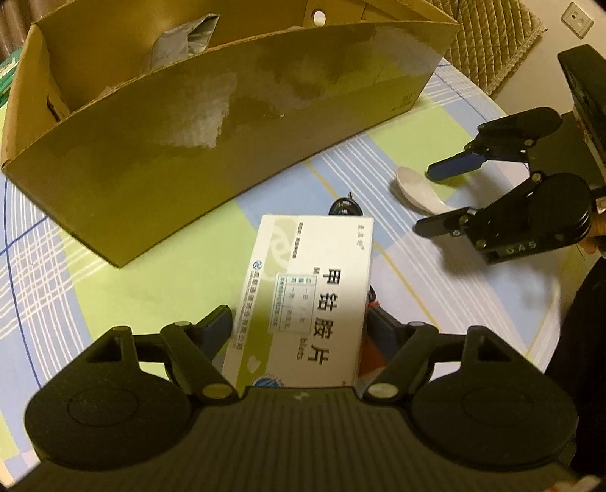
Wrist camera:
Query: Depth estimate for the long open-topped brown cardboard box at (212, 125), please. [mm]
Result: 126 mm
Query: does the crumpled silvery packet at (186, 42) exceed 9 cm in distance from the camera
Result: yep
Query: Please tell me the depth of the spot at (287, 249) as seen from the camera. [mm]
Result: 153 mm
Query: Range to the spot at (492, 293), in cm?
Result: 21.3 cm
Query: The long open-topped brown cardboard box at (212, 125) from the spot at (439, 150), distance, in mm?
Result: 247 mm
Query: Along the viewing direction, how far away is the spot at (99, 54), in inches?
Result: 7.1 in
